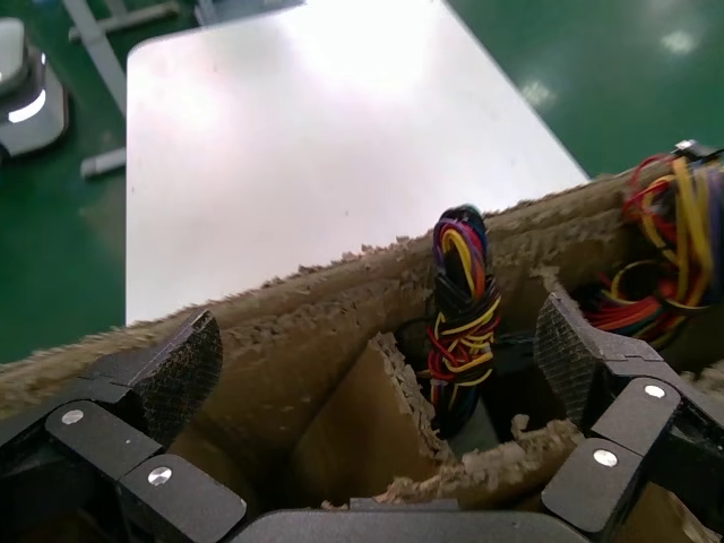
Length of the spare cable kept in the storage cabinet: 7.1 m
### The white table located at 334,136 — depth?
71.5cm

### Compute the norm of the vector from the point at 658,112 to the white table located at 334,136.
153.4cm

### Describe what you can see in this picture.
A black two-fingered gripper is over a torn cardboard box with compartments holding bundles of colourful wires, with a white tabletop and a green floor beyond.

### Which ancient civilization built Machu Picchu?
The Inca

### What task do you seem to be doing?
Picking up a bundle of wires

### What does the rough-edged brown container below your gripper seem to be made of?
Corrugated cardboard

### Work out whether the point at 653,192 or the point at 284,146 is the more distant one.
the point at 284,146

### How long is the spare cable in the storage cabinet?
The spare cable in the storage cabinet is 7.1 m long.

